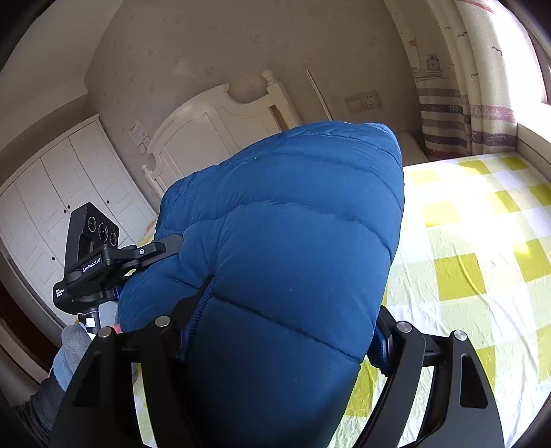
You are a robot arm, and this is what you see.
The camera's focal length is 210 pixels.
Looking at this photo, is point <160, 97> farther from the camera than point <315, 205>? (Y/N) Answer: Y
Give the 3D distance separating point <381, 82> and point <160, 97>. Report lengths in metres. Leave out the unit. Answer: 1.50
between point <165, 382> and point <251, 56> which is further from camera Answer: point <251, 56>
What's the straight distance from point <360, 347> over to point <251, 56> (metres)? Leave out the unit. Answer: 1.28
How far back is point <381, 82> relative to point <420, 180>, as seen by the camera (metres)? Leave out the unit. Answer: 0.45
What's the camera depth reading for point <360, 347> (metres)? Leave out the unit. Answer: 0.07
